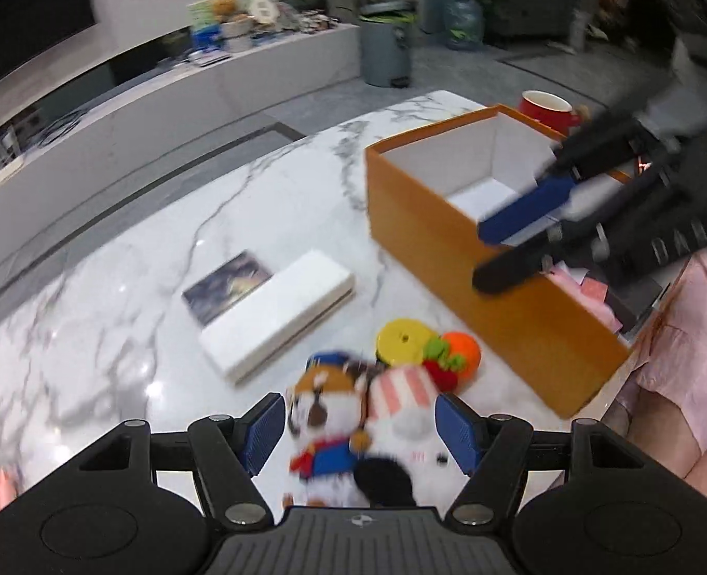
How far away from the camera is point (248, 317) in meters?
0.348

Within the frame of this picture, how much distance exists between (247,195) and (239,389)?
29.4 centimetres

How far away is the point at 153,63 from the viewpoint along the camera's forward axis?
1.405 metres

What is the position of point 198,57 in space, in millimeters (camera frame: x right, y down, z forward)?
(-694, -1033, 1427)

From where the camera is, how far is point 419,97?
2.329 feet

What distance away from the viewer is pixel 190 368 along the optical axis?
35.0 centimetres

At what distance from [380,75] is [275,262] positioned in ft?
5.444

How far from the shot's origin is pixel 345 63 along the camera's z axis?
175.6 centimetres

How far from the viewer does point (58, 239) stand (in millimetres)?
1204

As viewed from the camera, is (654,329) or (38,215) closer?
(654,329)

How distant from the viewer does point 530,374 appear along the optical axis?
0.989ft

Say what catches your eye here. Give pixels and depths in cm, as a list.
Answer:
- yellow disc (404, 339): 33.5 cm
- red mug (546, 109): 48.7 cm
- white flat box (276, 313): 34.8 cm
- open orange box (463, 252): 30.9 cm
- marble table (116, 335): 38.0 cm
- plush toy (344, 423): 24.8 cm

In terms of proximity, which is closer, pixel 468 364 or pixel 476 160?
pixel 468 364

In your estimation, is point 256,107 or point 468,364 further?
point 256,107

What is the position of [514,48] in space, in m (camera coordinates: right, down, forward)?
(1.180, -1.795, 2.326)

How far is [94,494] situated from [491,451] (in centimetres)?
8.5

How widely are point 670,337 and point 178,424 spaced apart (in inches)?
18.85

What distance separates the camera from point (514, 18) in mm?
2115
